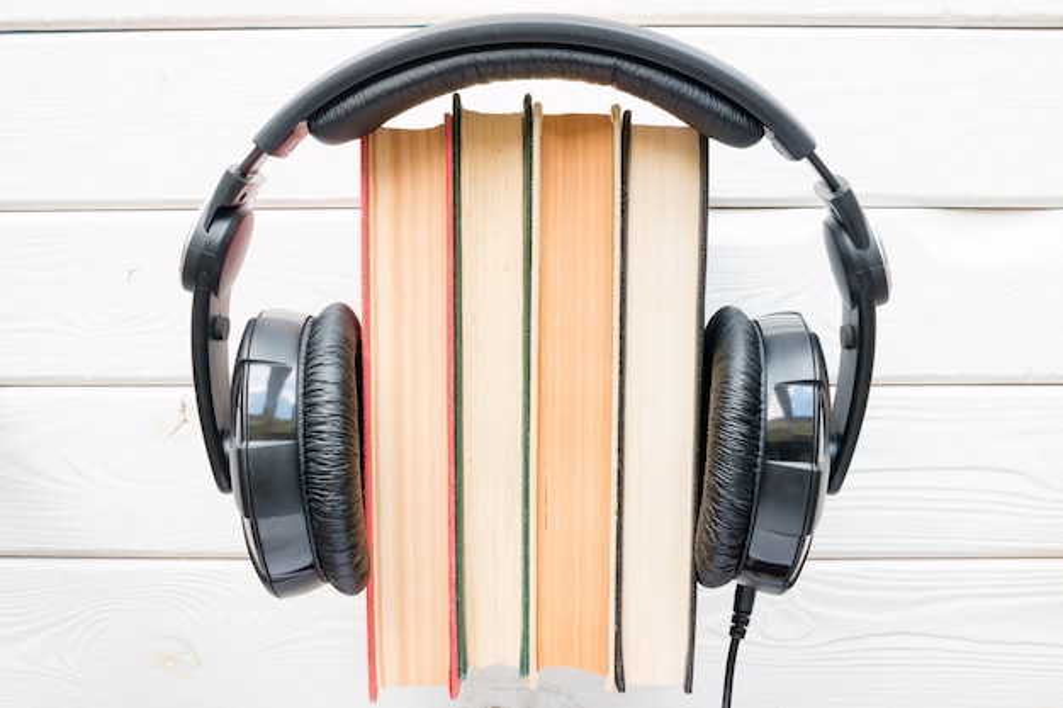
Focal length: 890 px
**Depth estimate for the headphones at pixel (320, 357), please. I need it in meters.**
0.31

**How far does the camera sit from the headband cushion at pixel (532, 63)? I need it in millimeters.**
279

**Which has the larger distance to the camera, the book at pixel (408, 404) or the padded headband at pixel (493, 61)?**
book

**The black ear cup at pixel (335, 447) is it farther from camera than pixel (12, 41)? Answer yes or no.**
No.

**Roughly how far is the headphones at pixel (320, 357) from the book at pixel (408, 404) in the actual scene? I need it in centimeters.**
4

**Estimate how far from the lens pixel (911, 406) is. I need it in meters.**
0.45

